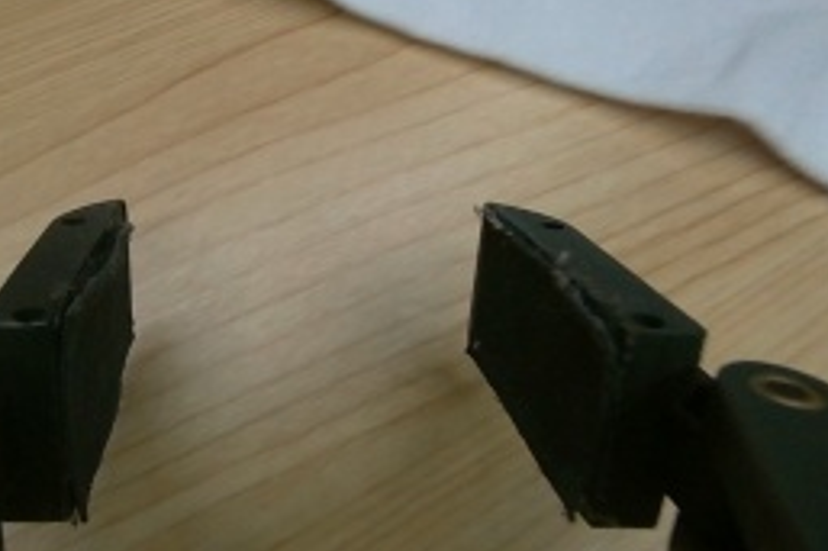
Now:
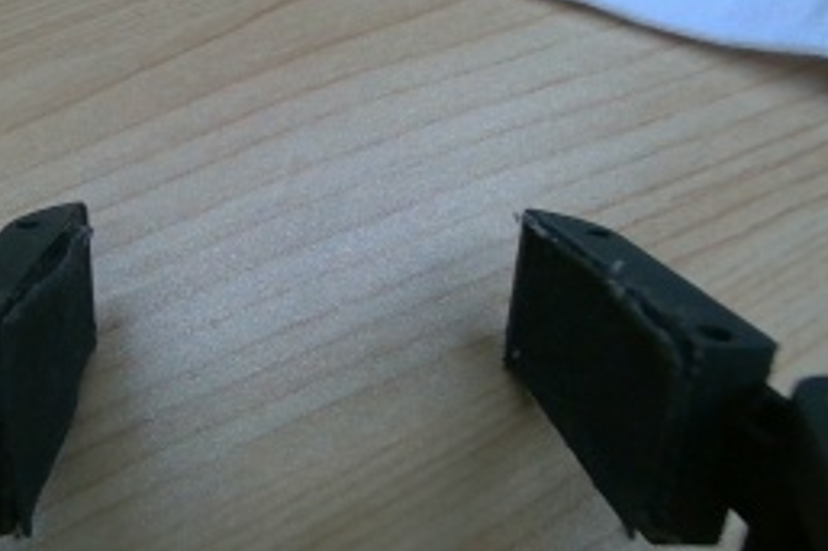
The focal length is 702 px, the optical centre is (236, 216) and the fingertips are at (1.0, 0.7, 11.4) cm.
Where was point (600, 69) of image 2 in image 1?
[516, 130]
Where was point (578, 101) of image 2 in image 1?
[495, 164]
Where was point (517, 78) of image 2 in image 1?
[430, 144]
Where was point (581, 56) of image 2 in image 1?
[497, 117]
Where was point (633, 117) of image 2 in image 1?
[548, 180]
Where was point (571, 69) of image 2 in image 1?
[488, 131]
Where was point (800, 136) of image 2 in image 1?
[711, 197]
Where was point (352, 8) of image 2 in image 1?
[269, 72]
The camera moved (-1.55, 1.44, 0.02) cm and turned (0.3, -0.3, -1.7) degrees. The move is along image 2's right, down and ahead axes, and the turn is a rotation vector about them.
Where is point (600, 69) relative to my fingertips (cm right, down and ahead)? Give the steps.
Same point in image 1: (516, 130)
Lens distortion: small
With the camera's turn undone = (516, 130) rotated by (-0.3, 0.3, 1.7) degrees = (522, 142)
Disparity in x = 522 - 600 = -78 px
Pixels from centre = 522 - 236 = 286 px
Depth = (focal length · move right - pixels from centre · move ahead) / disparity = (702 · (-1.55) - 286 · 0.02) / (-78) = (-1088.1 - 5.72) / (-78) = -1093.82 / (-78) = 14.0 cm
Right of the camera = (x - centre x) · depth / focal length = (600 - 236) · 14.0 / 702 = 7.3 cm
Down from the camera = (y - centre y) · depth / focal length = (69 - 216) · 14.0 / 702 = -2.9 cm
From the fingertips = (right, down, depth) - fingertips = (7.3, -2.9, 14.0) - (1.0, 0.7, 11.4) = (6.3, -3.6, 2.6) cm
Would the fingertips close on that exact spot? no
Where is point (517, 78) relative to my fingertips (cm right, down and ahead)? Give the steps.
Same point in image 1: (430, 144)
Lens distortion: small
With the camera's turn undone = (430, 144) rotated by (-0.3, 0.3, 1.7) degrees = (436, 153)
Disparity in x = 436 - 517 = -81 px
Pixels from centre = 436 - 236 = 200 px
Depth = (focal length · move right - pixels from centre · move ahead) / disparity = (702 · (-1.55) - 200 · 0.02) / (-81) = (-1088.1 - 4) / (-81) = -1092.1 / (-81) = 13.5 cm
Right of the camera = (x - centre x) · depth / focal length = (517 - 236) · 13.5 / 702 = 5.4 cm
Down from the camera = (y - centre y) · depth / focal length = (78 - 216) · 13.5 / 702 = -2.7 cm
From the fingertips = (right, down, depth) - fingertips = (5.4, -2.7, 13.5) - (1.0, 0.7, 11.4) = (4.4, -3.4, 2.1) cm
Would the fingertips close on that exact spot? no
